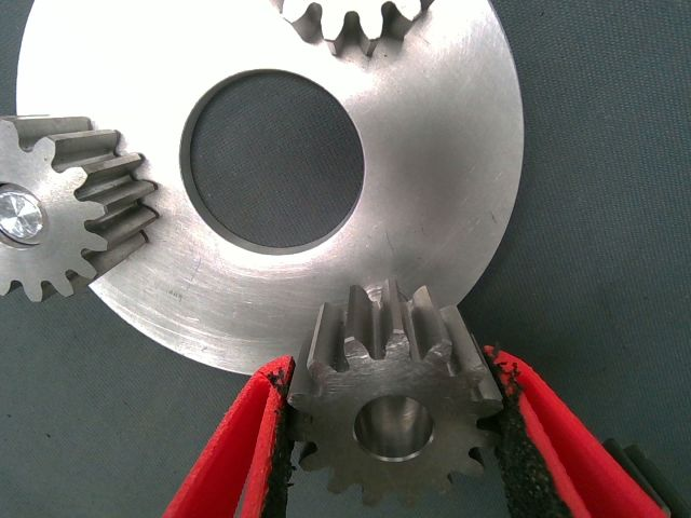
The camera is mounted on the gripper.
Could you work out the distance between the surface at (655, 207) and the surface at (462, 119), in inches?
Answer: about 2.8 in
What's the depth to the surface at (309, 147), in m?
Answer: about 0.117 m
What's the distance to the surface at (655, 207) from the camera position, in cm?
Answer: about 12.7 cm
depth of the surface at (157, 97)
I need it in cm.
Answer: about 10.6 cm
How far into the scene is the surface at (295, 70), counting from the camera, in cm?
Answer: about 10.5 cm
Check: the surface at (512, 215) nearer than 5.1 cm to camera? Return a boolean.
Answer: false
